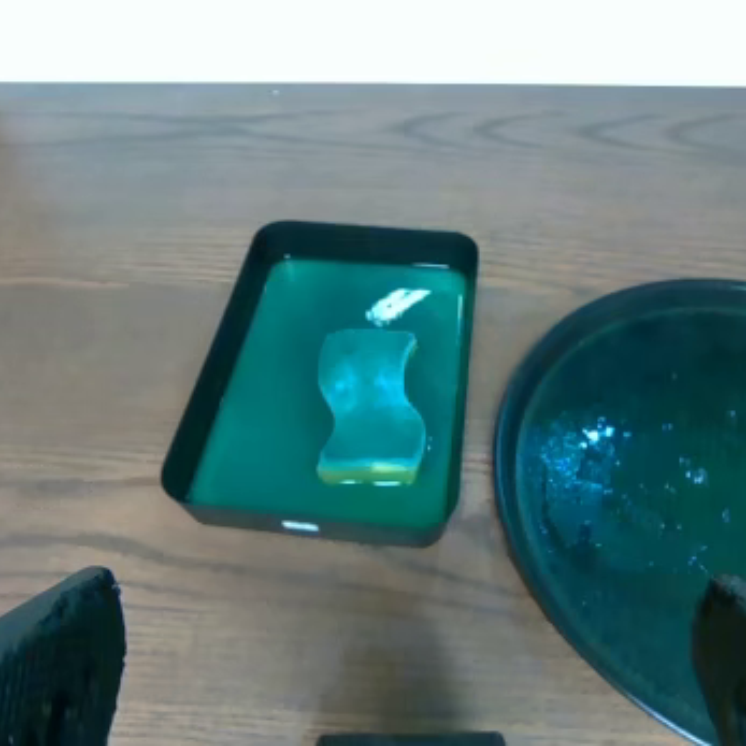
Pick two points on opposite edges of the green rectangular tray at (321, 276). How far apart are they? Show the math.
Physical size ~ 19.4 cm
Edges: (200, 371), (464, 392)
Size in pixels = sqrt((464 - 200)**2 + (392 - 371)**2) = 265 px
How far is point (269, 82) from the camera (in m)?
0.83
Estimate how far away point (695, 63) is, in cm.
78.9
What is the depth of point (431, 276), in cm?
59.8
